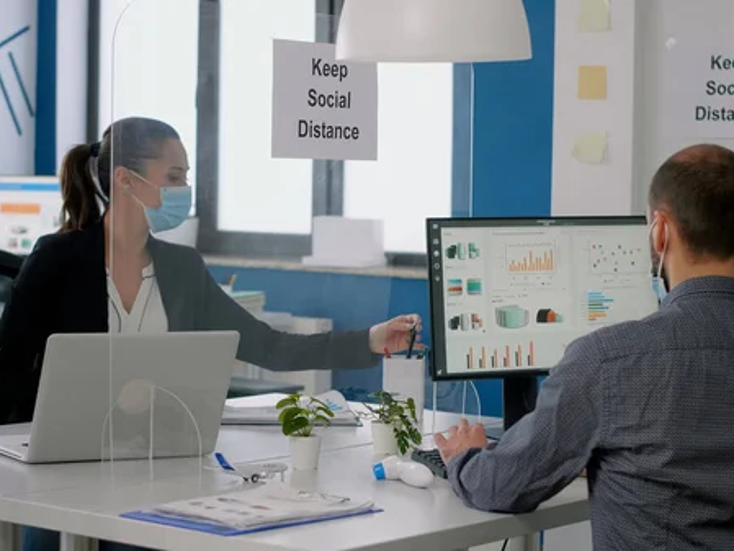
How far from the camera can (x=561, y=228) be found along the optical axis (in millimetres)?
2885

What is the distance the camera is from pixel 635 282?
2941mm

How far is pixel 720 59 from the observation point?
3696 mm

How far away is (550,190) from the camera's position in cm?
475

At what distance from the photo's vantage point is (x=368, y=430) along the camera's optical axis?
298cm

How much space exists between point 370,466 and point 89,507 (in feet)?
1.92

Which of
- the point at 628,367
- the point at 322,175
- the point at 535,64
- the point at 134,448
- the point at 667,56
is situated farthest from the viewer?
the point at 535,64

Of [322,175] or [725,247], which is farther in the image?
[322,175]

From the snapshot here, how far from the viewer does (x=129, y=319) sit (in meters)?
2.63

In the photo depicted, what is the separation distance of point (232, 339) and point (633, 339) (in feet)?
2.76

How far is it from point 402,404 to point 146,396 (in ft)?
1.74

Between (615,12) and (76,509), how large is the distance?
223 centimetres

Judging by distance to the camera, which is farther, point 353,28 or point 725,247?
point 353,28

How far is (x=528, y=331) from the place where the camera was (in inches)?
113

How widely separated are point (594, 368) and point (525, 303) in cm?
86

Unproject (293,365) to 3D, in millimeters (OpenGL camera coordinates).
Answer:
(-151, -185, -3011)

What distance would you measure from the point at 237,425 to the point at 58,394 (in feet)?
1.94

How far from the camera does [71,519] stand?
7.06 feet

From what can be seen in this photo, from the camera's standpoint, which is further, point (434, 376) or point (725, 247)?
point (434, 376)

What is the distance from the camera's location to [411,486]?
239cm

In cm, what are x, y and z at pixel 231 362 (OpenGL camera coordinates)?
(-24, -15, -260)

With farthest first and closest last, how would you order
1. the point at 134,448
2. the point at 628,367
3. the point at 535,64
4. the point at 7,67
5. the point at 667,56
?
1. the point at 7,67
2. the point at 535,64
3. the point at 667,56
4. the point at 134,448
5. the point at 628,367

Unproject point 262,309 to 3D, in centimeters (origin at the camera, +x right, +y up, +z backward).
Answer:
(-22, -7, -301)
